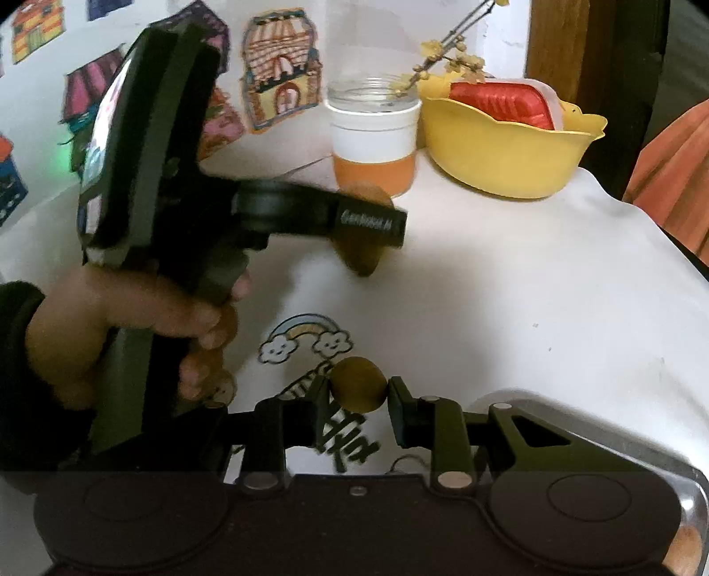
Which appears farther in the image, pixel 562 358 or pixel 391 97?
pixel 391 97

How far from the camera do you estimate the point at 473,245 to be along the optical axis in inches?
10.19

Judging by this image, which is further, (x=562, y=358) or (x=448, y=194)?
(x=448, y=194)

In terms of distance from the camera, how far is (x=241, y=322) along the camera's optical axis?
216 mm

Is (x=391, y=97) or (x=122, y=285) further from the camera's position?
(x=391, y=97)

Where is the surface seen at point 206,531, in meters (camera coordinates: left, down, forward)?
(0.024, 0.036, 0.039)

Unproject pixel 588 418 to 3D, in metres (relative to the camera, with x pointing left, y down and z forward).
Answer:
(-0.142, 0.069, 0.159)

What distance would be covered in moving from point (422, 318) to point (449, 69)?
227 mm

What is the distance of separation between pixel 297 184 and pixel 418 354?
0.415ft

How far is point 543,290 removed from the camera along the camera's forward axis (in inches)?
8.89

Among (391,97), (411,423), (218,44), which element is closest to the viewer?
(411,423)

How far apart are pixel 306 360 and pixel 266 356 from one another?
25mm

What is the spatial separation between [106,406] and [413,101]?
0.957ft

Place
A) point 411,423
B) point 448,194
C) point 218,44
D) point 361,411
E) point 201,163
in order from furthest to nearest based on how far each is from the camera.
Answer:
point 448,194
point 201,163
point 218,44
point 361,411
point 411,423

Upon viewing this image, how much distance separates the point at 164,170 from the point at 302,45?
21.3cm

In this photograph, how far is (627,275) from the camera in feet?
0.763

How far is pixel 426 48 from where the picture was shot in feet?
0.671

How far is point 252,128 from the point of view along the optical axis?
22.7 cm

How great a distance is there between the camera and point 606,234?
0.269 meters

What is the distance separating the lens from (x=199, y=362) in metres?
0.135

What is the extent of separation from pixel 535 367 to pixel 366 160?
208 millimetres

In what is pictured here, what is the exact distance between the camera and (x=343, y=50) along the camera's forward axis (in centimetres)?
23.5

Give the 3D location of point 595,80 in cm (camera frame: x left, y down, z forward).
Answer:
(-35.4, -33.6, 30.8)
